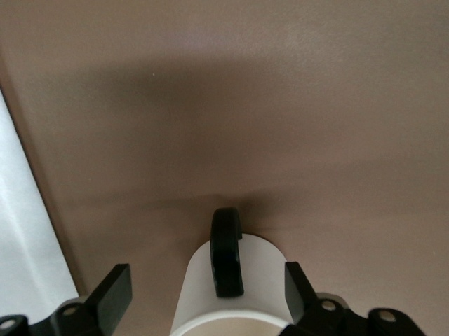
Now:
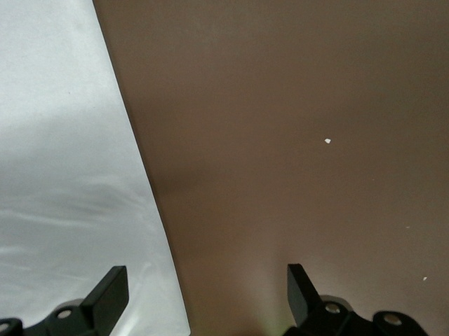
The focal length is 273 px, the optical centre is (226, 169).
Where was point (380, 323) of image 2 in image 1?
on the gripper
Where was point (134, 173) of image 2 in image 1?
out of view
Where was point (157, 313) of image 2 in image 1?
out of view
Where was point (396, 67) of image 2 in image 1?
out of view
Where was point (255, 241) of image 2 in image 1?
out of view
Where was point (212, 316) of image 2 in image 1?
out of view
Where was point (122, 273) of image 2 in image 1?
on the gripper
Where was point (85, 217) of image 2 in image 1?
out of view
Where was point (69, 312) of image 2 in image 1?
on the gripper
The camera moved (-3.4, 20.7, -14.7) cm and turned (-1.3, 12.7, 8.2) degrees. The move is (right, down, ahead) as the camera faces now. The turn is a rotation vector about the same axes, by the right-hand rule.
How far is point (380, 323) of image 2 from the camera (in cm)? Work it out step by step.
Same point in image 1: it moves with the camera, so can't triangulate
Estimated depth ≈ 9.3 cm
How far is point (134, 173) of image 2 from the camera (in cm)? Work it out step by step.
Same point in image 1: out of view, so can't triangulate
Estimated depth ≈ 39.6 cm
